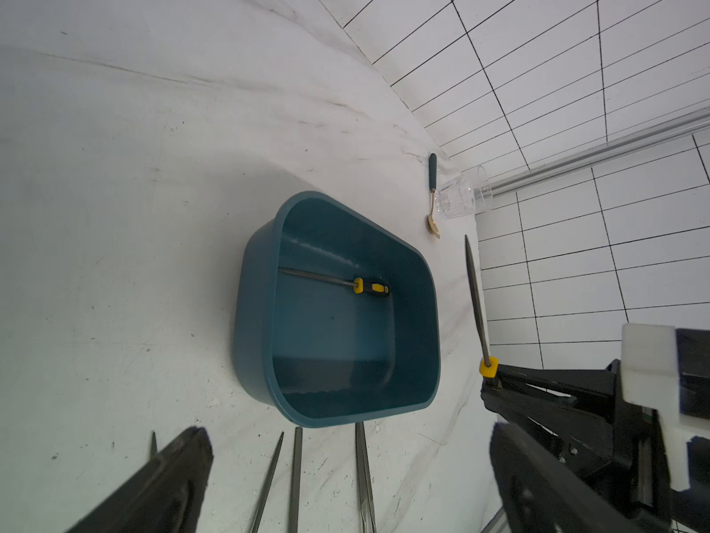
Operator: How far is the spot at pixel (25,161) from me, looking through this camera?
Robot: about 154 millimeters
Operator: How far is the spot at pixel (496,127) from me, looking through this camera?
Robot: about 672 millimeters
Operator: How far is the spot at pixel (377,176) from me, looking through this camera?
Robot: about 467 millimeters
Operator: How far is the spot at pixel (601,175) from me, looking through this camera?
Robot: about 727 millimeters
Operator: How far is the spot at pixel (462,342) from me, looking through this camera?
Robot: about 629 millimeters
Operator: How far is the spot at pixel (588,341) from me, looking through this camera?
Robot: about 687 millimeters
